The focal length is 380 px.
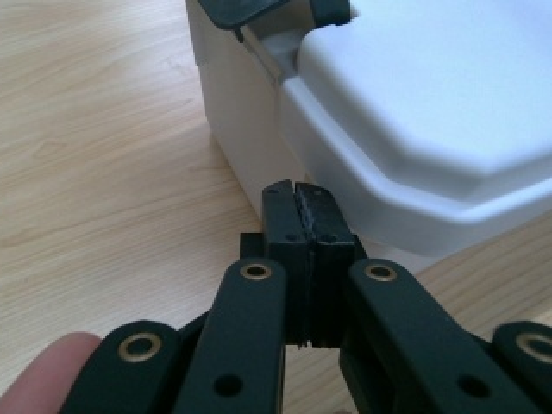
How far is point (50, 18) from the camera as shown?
30.6 centimetres

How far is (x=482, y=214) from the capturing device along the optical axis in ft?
0.316

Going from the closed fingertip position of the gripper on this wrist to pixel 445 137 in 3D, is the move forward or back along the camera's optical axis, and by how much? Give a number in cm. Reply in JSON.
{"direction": "back", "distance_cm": 2.2}

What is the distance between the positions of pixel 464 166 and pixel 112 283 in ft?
0.594

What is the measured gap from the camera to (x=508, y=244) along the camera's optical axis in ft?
0.769

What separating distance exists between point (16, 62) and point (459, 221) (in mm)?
327

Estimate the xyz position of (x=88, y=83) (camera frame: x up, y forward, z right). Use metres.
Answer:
(0.092, 0.272, -0.140)

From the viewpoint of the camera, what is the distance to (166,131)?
256 mm

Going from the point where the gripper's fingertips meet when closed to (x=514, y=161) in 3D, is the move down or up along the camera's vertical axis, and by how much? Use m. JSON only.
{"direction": "up", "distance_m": 0.019}

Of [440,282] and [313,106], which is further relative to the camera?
[440,282]

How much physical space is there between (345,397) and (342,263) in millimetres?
134

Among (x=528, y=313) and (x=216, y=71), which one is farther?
(x=528, y=313)

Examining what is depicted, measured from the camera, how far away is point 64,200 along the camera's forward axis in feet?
0.730

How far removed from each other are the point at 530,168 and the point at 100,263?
20.0cm

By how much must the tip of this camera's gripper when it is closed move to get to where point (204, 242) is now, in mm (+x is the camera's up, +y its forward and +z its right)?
(-13, 104, -46)

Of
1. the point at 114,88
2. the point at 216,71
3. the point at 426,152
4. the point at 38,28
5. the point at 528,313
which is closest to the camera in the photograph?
the point at 426,152

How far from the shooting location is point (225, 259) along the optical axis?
0.701ft

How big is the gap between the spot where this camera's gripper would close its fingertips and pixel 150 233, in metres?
0.130

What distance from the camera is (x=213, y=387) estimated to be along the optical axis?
4.7 centimetres

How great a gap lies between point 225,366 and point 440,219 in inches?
2.66

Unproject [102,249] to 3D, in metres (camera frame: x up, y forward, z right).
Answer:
(-0.024, 0.210, -0.100)

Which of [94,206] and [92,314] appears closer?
[92,314]

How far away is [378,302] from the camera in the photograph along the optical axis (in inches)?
2.57

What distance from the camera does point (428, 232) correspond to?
0.312ft

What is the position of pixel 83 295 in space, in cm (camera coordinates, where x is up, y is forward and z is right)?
(-4.8, 19.6, -10.4)

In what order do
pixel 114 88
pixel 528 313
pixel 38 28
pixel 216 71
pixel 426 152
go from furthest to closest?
pixel 38 28
pixel 114 88
pixel 528 313
pixel 216 71
pixel 426 152

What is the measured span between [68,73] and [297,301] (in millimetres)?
282
